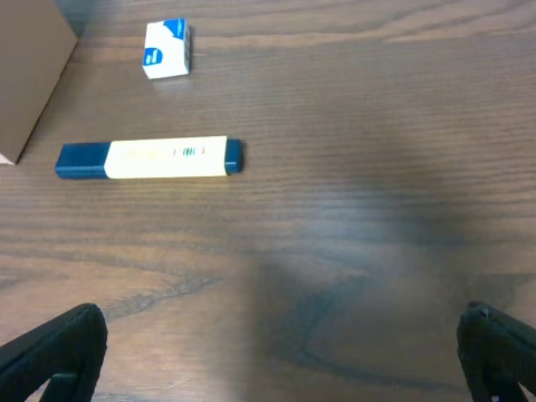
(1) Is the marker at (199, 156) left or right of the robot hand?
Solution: Left.
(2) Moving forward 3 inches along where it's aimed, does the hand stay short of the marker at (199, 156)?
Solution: Yes.
